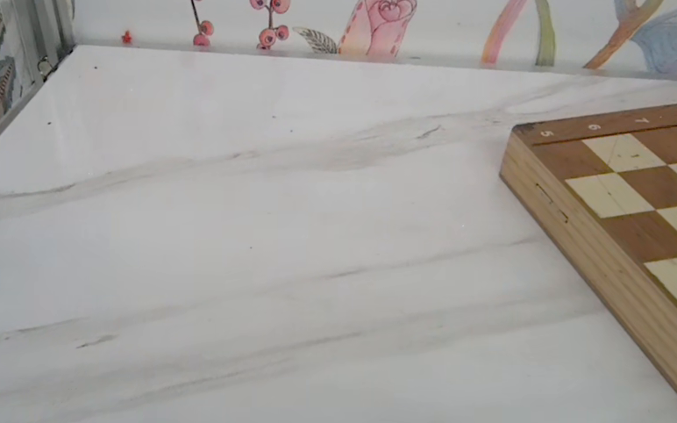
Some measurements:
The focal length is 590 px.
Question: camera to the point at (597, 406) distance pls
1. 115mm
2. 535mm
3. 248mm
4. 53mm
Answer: 3. 248mm

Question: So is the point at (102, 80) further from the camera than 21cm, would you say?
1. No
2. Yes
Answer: 2. Yes

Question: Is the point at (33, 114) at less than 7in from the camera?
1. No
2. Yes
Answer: 1. No

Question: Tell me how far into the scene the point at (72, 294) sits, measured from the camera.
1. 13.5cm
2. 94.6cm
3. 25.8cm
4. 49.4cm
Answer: 3. 25.8cm

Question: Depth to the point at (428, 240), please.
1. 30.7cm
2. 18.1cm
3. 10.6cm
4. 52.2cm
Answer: 1. 30.7cm

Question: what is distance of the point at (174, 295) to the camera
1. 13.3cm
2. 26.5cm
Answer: 2. 26.5cm

